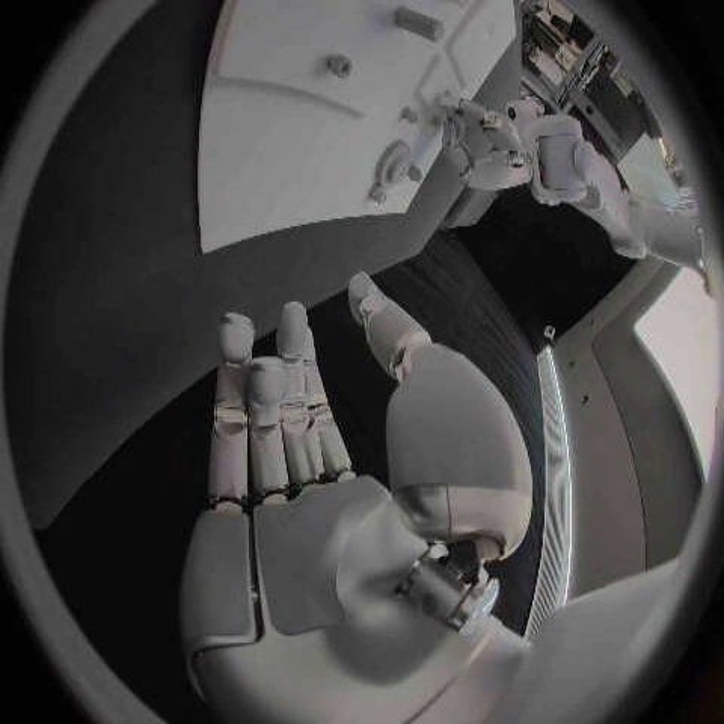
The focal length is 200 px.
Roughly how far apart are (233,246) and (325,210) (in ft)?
0.336

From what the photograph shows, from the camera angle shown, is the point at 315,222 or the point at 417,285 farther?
the point at 417,285

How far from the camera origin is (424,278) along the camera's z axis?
36.80 inches

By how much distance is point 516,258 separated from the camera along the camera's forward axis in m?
0.990

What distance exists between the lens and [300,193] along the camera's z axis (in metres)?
0.159

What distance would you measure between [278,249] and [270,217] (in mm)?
42

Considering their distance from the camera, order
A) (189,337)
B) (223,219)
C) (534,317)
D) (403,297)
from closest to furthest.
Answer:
(223,219), (189,337), (403,297), (534,317)

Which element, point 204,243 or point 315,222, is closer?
point 204,243

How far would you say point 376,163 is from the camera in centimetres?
18.9

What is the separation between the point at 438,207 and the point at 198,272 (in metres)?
0.511

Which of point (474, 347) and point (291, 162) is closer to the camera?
point (291, 162)

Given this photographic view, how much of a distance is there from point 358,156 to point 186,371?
27.3cm

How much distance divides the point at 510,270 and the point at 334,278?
1330mm

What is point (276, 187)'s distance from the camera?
0.445 feet

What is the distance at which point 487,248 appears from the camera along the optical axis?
1.065 meters

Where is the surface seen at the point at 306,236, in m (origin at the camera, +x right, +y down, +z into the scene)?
(-0.056, -0.115, 0.214)

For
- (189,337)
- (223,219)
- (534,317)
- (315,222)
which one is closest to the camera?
(223,219)

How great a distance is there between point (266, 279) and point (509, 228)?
1367 mm

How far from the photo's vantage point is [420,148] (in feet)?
0.696

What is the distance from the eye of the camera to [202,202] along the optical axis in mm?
97

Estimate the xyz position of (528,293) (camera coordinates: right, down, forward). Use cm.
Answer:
(117.7, -37.0, 105.6)

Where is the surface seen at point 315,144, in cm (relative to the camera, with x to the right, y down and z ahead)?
(-3.2, -14.2, 12.8)

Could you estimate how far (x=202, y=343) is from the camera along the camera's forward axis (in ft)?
0.634
